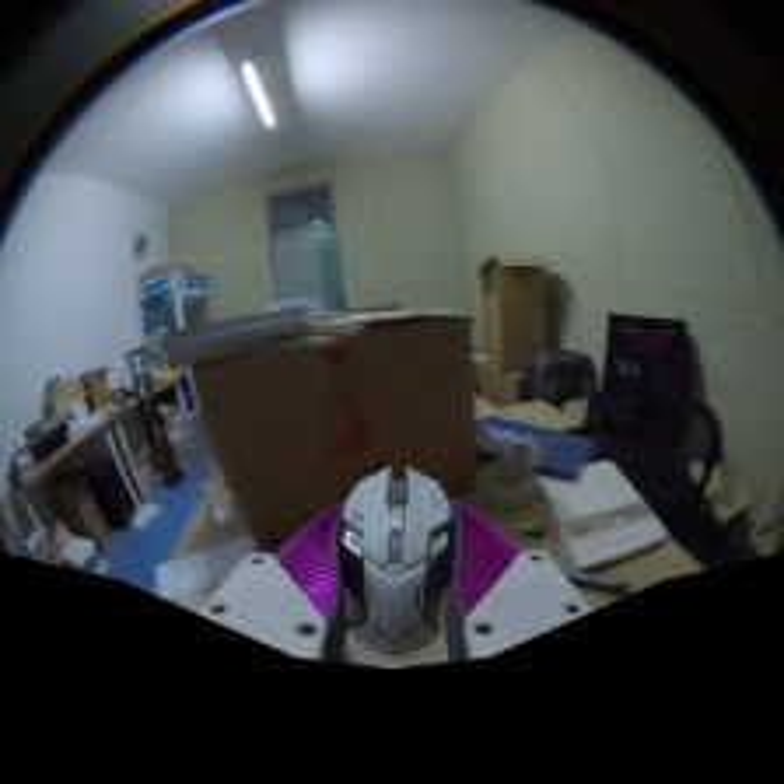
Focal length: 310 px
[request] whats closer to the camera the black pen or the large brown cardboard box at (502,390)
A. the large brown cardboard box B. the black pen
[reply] B
